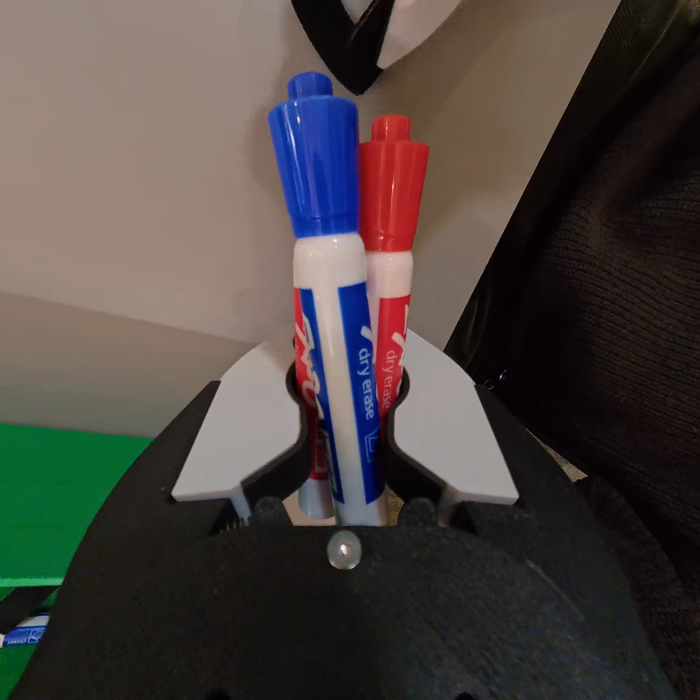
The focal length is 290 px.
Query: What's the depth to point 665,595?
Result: It's about 6.5 in away.
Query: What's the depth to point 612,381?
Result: It's about 8.6 in away.
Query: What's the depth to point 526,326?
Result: It's about 10.6 in away.
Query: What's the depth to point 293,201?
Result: It's about 2.4 in away.
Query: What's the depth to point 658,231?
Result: It's about 8.2 in away.
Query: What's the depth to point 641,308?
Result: It's about 8.2 in away.
